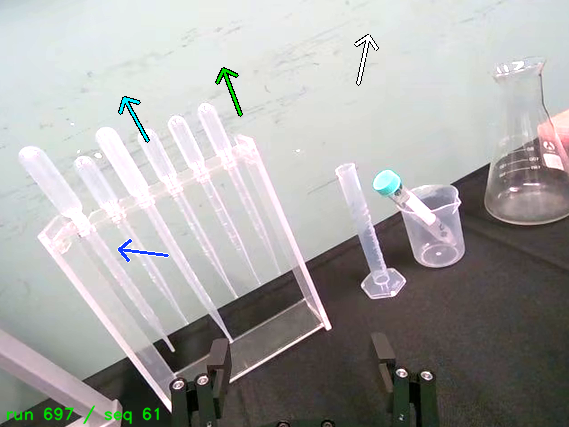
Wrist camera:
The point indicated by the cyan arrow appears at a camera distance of 532 millimetres.
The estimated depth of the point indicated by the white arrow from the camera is 610 millimetres.
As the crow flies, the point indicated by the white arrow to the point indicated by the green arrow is 259 millimetres.
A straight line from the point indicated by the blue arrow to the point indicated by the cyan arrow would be 237 millimetres long.
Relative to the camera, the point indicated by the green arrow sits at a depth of 559 millimetres.
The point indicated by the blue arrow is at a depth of 579 millimetres.
